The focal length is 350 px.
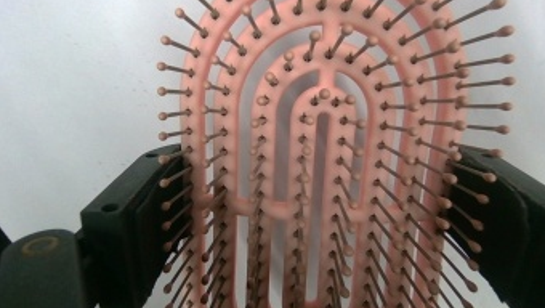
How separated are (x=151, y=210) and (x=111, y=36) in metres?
0.087

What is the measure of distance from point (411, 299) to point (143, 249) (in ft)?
0.203

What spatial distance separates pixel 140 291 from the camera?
69 millimetres

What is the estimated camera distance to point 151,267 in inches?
2.85

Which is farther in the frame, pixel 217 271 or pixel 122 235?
pixel 217 271

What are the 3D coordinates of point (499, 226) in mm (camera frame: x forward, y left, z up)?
(69, -46, -15)

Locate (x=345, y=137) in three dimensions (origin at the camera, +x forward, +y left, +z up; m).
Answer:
(0.080, -0.017, 0.004)

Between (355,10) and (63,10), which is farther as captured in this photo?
(63,10)

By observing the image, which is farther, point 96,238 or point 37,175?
point 37,175

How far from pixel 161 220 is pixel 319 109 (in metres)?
0.042

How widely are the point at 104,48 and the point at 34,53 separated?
2.7cm

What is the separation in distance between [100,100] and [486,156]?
0.129 m

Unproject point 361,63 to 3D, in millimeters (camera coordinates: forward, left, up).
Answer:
(74, -19, 19)

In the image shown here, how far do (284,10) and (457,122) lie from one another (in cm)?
4.4

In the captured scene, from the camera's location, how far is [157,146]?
13.7 centimetres

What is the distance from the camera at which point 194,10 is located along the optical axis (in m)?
0.126

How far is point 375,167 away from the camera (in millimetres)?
79

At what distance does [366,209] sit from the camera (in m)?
0.080

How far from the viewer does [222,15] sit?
7.2 centimetres

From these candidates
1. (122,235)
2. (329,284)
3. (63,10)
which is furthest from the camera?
(63,10)

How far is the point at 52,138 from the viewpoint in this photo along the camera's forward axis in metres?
0.138

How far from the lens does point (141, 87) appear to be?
13.3cm

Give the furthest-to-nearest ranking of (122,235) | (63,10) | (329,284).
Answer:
(63,10)
(329,284)
(122,235)
